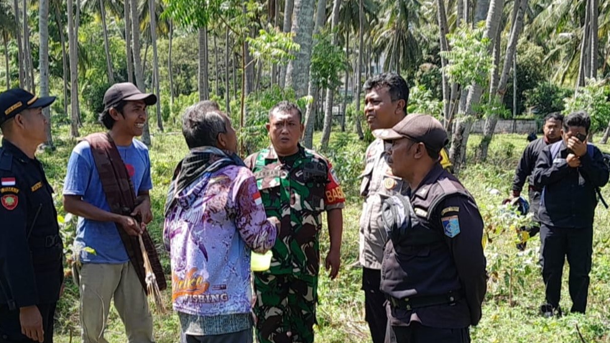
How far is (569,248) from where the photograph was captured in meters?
4.46

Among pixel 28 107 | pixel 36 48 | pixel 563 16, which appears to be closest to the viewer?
pixel 28 107

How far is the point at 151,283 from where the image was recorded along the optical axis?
2.99m

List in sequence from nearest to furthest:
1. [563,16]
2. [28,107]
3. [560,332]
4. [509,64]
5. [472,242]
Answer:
[472,242] → [28,107] → [560,332] → [509,64] → [563,16]

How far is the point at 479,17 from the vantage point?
9.85 metres

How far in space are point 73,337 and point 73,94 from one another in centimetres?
1651

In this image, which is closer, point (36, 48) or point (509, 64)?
point (509, 64)

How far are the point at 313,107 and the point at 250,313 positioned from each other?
6.99 meters

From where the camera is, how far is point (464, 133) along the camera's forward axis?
1061 cm

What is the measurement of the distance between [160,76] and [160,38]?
6.45 metres

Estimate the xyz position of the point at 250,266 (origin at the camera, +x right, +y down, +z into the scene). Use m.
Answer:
(-0.27, 0.47, 2.58)

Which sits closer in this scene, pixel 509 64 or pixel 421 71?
pixel 509 64

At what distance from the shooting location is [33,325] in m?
2.56

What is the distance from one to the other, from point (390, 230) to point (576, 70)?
99.8ft

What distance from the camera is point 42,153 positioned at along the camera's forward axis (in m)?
14.4

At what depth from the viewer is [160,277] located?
3284mm

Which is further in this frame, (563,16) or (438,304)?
(563,16)

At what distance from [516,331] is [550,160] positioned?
156cm

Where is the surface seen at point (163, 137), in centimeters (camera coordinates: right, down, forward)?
(-583, -140, 2166)

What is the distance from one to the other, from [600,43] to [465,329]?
32341mm

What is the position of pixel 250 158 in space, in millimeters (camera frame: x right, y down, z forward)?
(-360, -85, 3492)

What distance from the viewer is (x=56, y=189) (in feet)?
21.9

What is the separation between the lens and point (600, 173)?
4280mm
